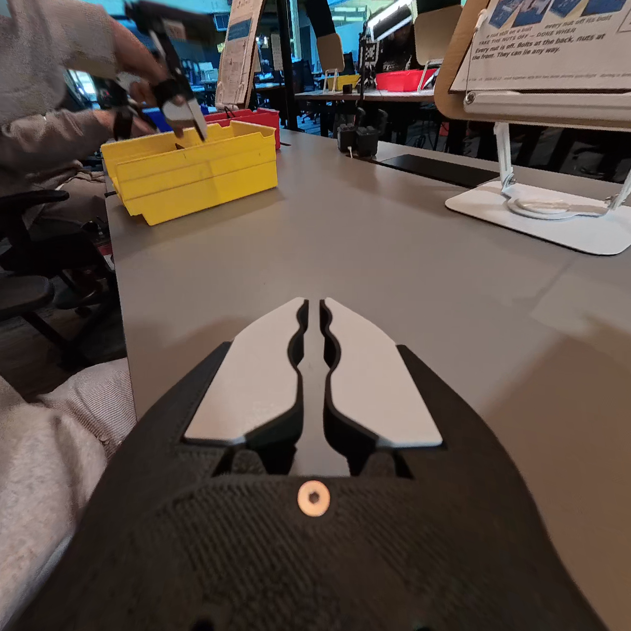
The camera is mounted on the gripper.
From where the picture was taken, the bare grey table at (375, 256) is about 343 millimetres away.
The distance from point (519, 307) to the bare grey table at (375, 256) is 163 millimetres.
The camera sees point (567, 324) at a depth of 235 millimetres.
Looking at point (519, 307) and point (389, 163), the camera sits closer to point (519, 307).
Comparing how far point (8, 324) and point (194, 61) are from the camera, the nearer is point (8, 324).
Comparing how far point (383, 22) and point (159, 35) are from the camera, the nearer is point (159, 35).
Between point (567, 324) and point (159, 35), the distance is 665 millimetres.
